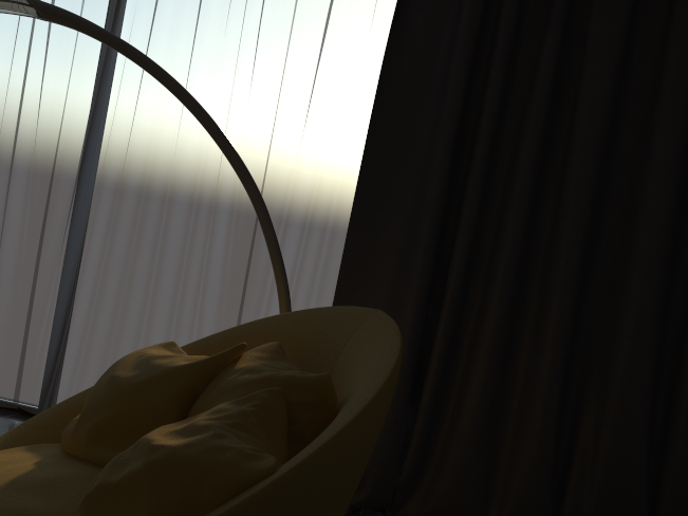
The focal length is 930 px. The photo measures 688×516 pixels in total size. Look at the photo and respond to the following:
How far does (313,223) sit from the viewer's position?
4.52m

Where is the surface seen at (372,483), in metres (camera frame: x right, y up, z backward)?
(0.12, -0.98, -4.03)

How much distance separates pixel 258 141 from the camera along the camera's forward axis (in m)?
4.64

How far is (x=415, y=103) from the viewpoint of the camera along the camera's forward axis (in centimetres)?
408

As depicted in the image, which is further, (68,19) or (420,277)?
(420,277)

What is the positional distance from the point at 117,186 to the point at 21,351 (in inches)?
38.1

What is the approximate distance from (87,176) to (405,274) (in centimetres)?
179

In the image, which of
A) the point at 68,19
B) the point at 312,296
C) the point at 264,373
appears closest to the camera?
the point at 264,373

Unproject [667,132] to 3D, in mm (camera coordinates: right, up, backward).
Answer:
(1325, 517, -3708)

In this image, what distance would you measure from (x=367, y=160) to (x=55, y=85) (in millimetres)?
1818

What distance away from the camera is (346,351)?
2.65m

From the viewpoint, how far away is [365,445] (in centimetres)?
207

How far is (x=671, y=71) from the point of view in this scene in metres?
3.71

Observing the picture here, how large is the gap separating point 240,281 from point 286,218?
1.31 feet

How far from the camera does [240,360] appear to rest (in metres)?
2.68

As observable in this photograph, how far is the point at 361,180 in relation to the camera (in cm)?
408

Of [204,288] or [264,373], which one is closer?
[264,373]

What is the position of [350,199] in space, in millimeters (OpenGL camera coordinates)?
(34, 279, -4483)

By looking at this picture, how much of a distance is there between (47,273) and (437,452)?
220 centimetres

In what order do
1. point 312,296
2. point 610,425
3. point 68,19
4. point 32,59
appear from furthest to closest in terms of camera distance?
point 32,59, point 312,296, point 610,425, point 68,19

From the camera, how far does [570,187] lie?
12.5 ft

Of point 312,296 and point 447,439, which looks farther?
point 312,296

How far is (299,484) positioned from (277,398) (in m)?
0.46
